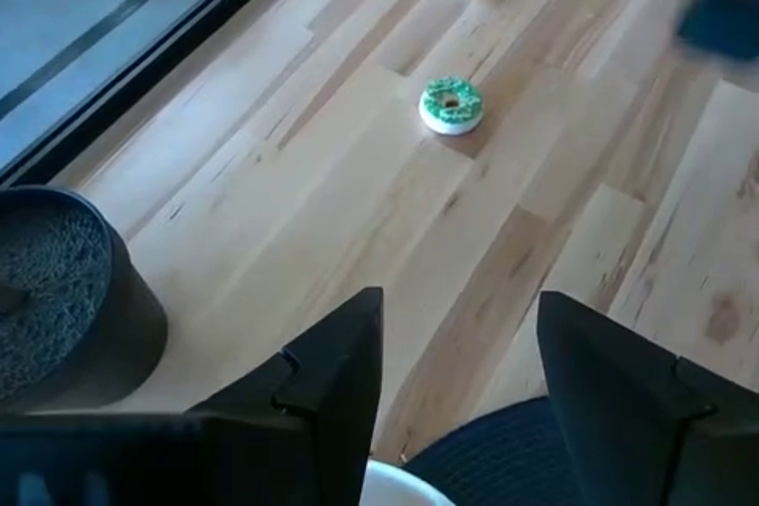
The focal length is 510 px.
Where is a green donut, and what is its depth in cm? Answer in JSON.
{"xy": [454, 102], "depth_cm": 39.9}
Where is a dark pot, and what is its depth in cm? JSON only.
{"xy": [101, 359], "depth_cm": 25.5}
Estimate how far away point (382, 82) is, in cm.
43.4
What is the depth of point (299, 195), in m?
0.384
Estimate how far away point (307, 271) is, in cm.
35.6
